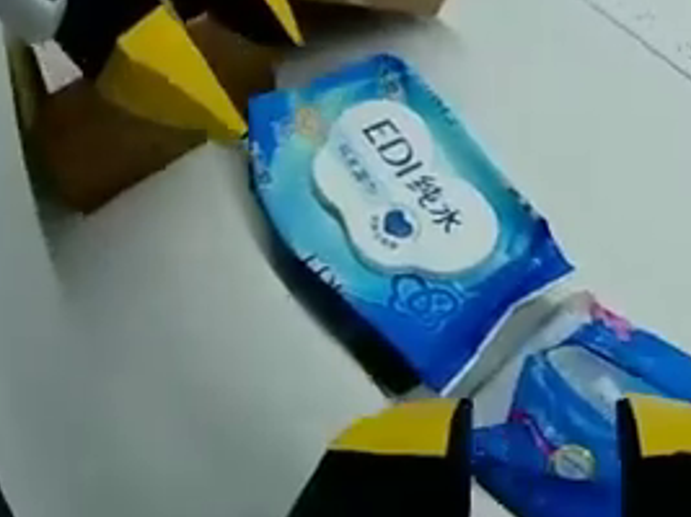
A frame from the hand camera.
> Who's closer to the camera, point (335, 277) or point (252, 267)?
Point (335, 277).
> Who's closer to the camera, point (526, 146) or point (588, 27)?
Point (526, 146).
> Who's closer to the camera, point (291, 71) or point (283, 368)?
Point (283, 368).
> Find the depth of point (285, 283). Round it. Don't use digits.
Thirty centimetres.
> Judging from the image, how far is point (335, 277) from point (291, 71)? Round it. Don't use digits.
Eighteen centimetres.
